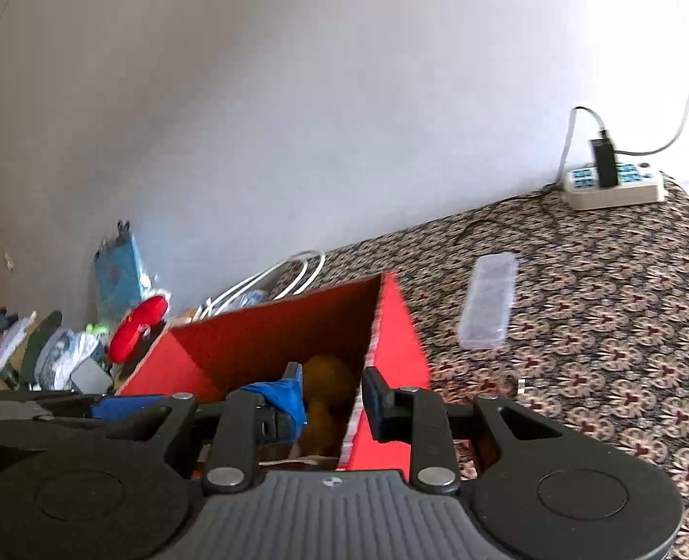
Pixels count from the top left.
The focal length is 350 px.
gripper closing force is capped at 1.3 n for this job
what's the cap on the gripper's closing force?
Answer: the closing force is capped at 1.3 n.
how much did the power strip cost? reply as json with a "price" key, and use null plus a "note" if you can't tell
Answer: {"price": null, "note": "can't tell the price from a photo"}
How far away from the viewer does the white power strip @ x=628, y=193 sit? Report lengths in cm.
Answer: 39.6
Between point x=246, y=111 and point x=496, y=78, how far is it? Report lengths in cm.
Answer: 45.8
What distance is point x=151, y=331 from the camera at? Report lengths in cm.
Answer: 72.1
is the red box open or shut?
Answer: open at the top
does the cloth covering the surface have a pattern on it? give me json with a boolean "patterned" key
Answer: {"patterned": true}
